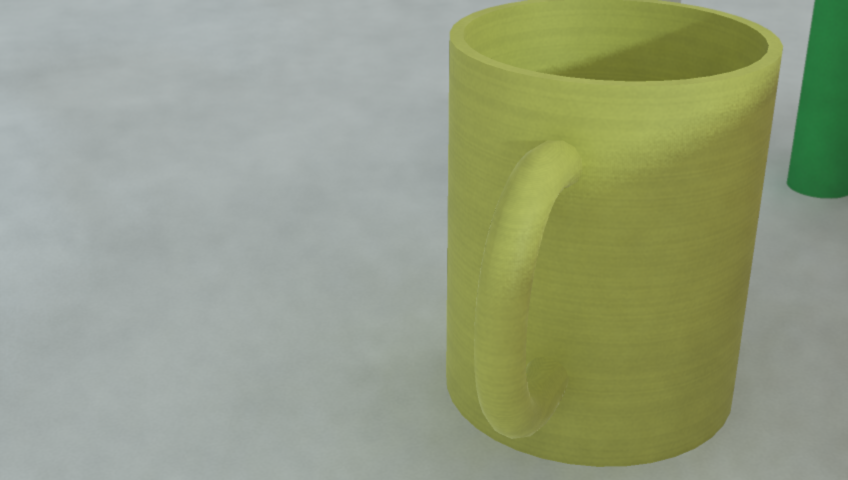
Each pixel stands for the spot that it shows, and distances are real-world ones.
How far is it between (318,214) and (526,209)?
7.26 inches

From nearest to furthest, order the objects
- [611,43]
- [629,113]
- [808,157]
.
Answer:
[629,113] → [611,43] → [808,157]

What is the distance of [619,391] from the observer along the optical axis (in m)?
0.244

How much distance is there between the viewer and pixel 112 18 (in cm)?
61.3

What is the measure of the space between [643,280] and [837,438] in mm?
71

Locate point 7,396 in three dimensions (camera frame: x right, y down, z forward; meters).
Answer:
(-0.104, 0.039, 0.278)

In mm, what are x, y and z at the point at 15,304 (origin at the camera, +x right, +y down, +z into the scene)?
(-118, 19, 321)

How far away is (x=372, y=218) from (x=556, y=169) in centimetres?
17.1

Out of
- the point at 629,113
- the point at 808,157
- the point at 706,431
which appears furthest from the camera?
the point at 808,157

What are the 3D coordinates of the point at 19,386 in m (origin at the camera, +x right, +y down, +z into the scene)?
(-0.103, 0.037, 0.282)

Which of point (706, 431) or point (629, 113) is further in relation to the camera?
point (706, 431)

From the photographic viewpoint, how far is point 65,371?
28.9 cm

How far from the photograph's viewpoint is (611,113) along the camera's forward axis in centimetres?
21.6

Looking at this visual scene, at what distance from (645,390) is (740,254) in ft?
0.119

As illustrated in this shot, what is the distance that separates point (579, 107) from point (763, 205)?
0.619 feet

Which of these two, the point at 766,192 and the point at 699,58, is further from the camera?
the point at 766,192

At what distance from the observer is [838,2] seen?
1.186ft

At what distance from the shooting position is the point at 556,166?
0.209 metres

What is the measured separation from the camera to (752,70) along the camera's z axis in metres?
0.222

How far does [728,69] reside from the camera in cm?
26.3

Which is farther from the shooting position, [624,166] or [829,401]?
[829,401]

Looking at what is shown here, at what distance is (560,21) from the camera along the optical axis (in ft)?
0.910

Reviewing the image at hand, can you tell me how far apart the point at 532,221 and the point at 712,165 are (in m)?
0.047
